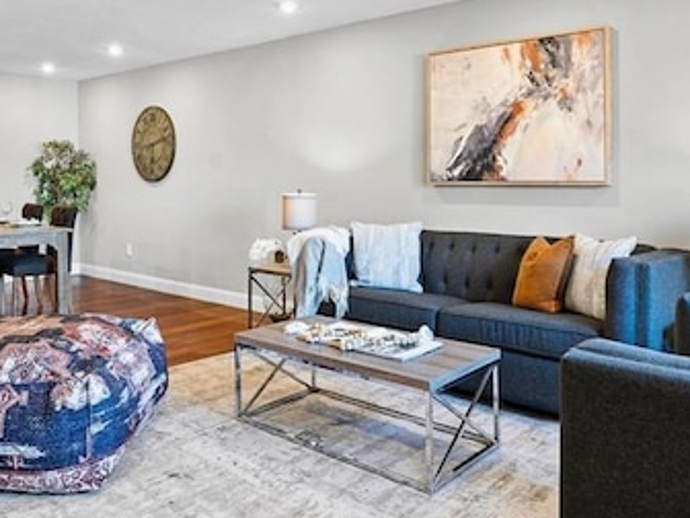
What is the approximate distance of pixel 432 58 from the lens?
452 centimetres

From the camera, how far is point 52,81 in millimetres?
7758

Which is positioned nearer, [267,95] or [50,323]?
[50,323]

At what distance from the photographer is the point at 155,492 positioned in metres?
2.54

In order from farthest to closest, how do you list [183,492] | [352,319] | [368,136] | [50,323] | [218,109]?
[218,109] → [368,136] → [352,319] → [50,323] → [183,492]

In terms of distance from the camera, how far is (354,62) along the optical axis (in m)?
5.07

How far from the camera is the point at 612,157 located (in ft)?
12.5

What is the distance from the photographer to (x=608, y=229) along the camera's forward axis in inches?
153

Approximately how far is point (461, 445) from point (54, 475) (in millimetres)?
1668

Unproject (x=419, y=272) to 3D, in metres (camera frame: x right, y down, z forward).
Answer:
(0.51, 0.08, 4.38)

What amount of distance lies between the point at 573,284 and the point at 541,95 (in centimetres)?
128

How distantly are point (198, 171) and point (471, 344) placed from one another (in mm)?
4096

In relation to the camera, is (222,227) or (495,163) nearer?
(495,163)

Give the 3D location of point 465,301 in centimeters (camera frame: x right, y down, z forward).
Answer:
(74, 25, 400)

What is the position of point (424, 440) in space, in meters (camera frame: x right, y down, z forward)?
(0.36, 0.82, 3.03)

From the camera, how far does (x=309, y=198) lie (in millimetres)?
4913

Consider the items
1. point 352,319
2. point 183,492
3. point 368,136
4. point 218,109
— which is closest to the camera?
point 183,492

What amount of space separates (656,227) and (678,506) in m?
2.71

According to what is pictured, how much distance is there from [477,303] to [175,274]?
13.0ft

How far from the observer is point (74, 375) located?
8.46ft

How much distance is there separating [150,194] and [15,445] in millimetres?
4936

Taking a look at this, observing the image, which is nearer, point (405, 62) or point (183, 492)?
point (183, 492)

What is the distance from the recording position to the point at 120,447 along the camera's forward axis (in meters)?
2.72
